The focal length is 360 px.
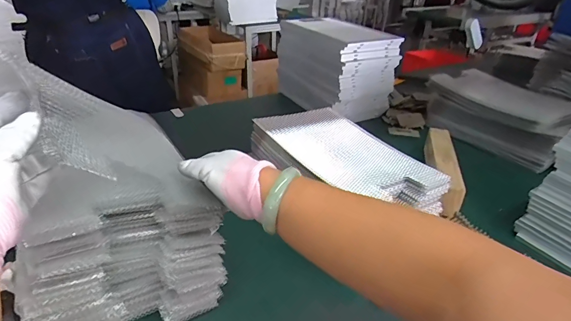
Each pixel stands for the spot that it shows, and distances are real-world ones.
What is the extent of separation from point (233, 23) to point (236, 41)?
0.115m

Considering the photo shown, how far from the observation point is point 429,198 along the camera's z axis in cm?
59.1

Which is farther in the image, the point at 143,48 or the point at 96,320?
the point at 143,48

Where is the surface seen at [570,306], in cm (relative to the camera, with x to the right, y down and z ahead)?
(18.7, 9.6, 23.7)

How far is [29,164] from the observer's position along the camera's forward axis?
0.314 metres

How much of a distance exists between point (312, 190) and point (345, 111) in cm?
71.1

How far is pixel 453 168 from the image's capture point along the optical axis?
0.765 m

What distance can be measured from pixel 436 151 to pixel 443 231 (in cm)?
53.3

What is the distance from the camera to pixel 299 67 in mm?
1110

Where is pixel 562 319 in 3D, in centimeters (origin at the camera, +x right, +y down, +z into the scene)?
(18.2, 10.4, 23.7)

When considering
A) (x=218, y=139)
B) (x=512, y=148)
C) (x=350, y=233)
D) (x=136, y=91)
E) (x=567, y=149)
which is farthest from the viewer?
(x=136, y=91)

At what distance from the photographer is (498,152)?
923 millimetres

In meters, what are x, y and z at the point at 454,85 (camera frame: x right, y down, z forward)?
(0.477, -0.213, 1.021)

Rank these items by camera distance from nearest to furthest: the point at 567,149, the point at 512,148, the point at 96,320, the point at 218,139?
the point at 96,320
the point at 567,149
the point at 512,148
the point at 218,139

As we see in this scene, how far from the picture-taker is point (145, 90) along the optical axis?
120.7cm

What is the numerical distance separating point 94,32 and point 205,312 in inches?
36.44

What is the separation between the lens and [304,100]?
44.75 inches

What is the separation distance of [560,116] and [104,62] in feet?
4.073

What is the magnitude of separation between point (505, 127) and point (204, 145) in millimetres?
813

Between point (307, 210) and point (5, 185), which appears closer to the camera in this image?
point (5, 185)

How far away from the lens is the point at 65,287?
355mm

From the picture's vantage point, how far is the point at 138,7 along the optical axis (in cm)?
202.6
